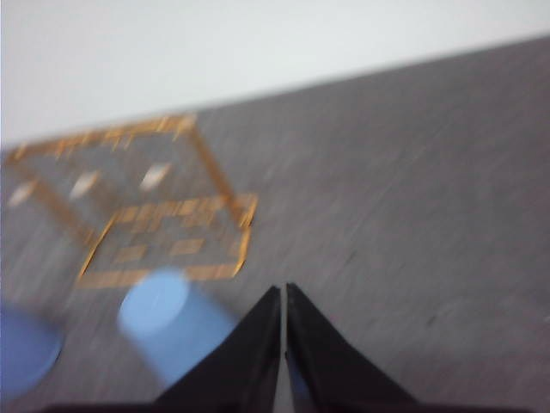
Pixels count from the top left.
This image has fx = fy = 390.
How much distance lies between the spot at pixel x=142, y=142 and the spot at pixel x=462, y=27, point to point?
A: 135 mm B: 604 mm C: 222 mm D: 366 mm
B
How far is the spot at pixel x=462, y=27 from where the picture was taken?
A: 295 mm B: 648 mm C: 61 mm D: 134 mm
B
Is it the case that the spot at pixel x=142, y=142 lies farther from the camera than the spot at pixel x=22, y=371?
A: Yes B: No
A
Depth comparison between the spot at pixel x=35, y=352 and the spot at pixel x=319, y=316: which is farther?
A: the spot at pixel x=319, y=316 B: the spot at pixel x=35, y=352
B
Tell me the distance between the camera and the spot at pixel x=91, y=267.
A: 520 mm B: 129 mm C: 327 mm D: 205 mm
A
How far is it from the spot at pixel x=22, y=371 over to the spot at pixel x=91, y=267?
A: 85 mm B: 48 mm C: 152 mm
C
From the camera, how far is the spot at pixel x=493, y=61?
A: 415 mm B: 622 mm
B
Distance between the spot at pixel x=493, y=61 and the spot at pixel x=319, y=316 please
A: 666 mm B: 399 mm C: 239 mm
A
